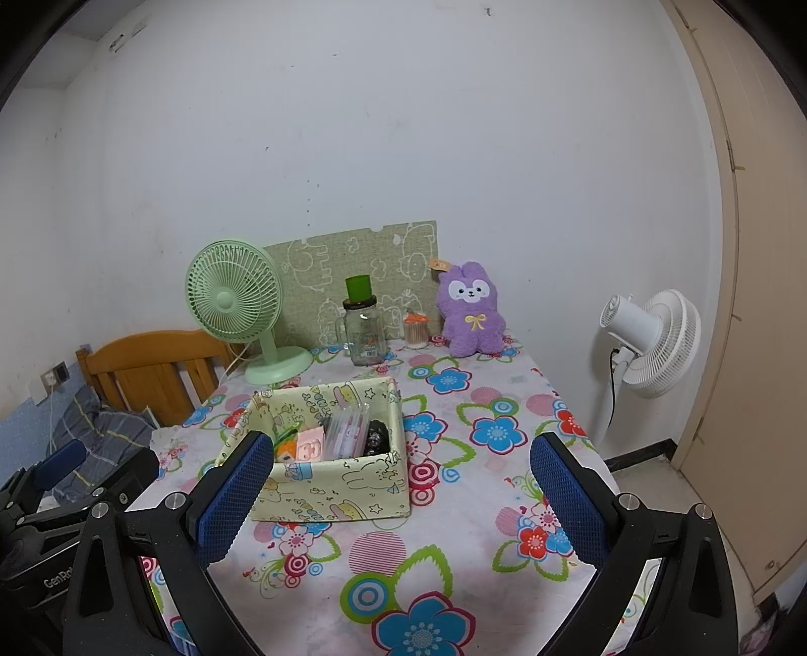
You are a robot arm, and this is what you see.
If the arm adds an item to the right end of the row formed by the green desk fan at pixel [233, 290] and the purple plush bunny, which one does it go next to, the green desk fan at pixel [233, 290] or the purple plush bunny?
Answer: The purple plush bunny
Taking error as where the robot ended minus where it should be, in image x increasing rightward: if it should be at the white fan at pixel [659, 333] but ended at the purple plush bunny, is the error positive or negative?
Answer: Negative
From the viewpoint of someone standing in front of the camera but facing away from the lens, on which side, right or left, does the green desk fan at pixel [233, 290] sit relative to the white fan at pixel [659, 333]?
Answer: Left
